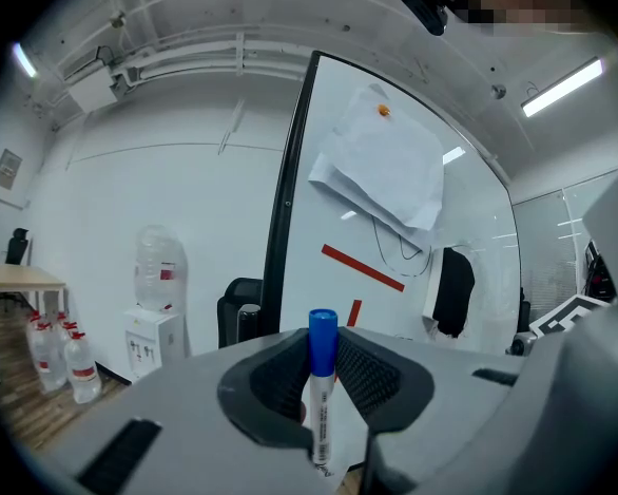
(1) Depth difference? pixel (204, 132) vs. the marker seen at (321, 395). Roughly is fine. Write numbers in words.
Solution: one hundred six centimetres
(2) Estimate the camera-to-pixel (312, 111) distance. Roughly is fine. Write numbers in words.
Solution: twenty centimetres
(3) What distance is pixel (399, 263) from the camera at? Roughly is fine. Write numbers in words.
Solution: twenty centimetres
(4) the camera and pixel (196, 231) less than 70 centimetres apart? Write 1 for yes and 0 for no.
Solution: 0
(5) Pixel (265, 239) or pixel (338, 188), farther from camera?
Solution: pixel (265, 239)
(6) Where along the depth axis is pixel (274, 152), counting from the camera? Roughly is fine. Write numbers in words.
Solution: one hundred twenty-four centimetres
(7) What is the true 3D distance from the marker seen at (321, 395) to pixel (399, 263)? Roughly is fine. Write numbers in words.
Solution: eighteen centimetres
